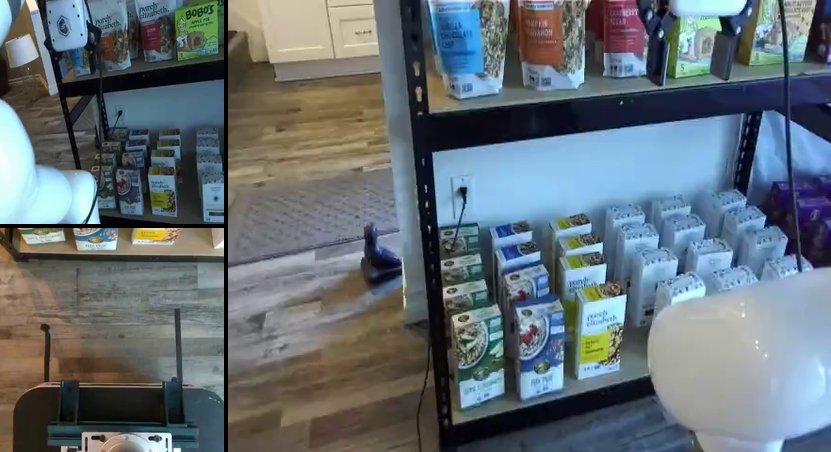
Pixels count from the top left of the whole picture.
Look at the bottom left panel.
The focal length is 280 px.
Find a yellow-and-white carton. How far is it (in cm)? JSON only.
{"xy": [155, 235], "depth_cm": 83.9}
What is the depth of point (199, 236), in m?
0.918
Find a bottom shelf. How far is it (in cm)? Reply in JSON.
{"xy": [189, 248], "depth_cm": 91.8}
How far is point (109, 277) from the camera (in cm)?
99.1
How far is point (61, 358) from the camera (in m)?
0.992
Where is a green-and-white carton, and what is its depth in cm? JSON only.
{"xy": [41, 235], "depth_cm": 85.3}
